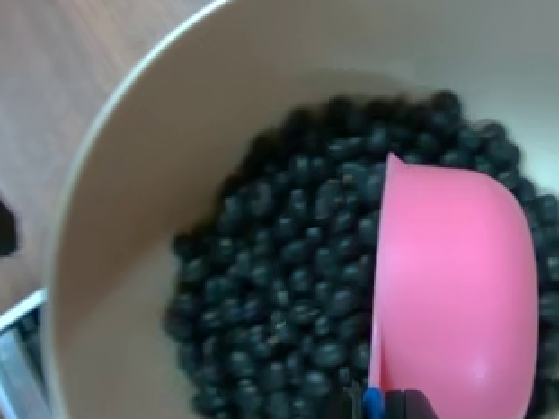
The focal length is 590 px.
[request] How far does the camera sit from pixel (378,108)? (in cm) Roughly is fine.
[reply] 19 cm.
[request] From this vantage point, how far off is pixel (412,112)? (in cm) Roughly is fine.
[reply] 18 cm.
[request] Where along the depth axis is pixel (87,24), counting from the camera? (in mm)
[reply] 280 mm.
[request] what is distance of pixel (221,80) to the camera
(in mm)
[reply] 170 mm.
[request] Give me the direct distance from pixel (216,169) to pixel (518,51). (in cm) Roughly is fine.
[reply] 10 cm.
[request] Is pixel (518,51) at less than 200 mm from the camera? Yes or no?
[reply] Yes.
